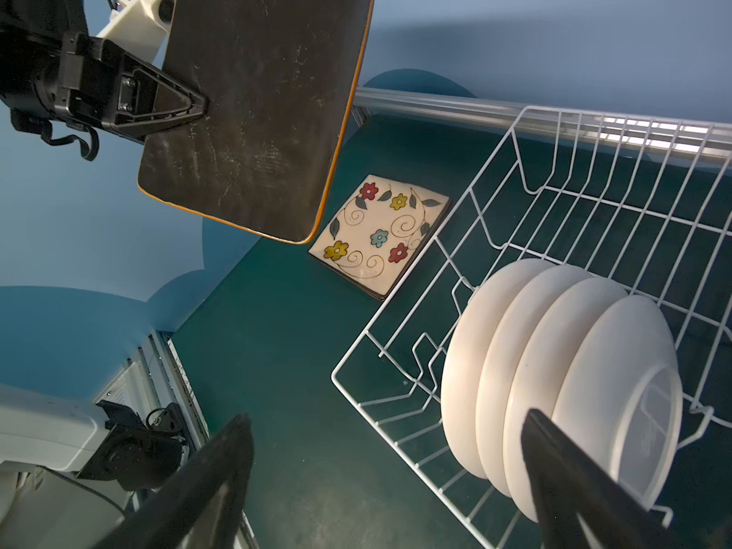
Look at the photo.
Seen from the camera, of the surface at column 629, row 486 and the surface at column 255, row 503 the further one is the surface at column 255, row 503.
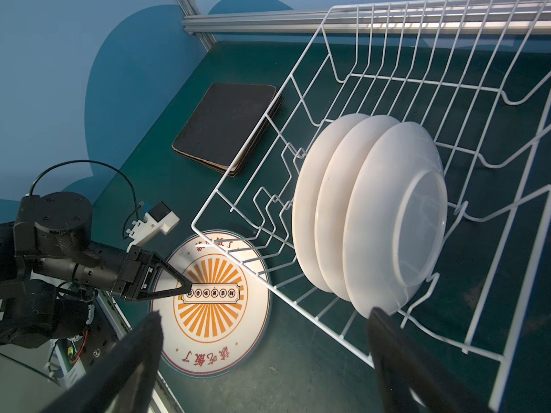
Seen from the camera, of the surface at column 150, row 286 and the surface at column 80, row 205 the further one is the surface at column 150, row 286.
